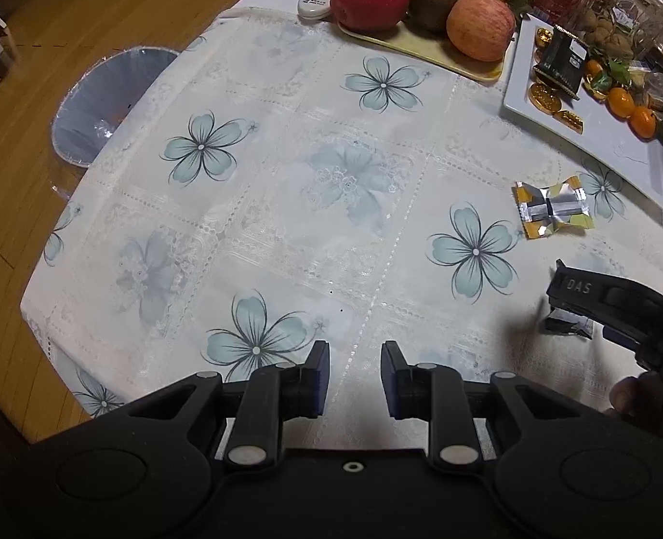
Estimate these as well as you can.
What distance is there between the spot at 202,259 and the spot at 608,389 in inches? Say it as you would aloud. fourteen inches
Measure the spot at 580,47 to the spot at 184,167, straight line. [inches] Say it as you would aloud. twenty inches
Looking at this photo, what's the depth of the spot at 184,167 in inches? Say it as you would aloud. eleven inches
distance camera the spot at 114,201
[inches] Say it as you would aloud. eleven inches
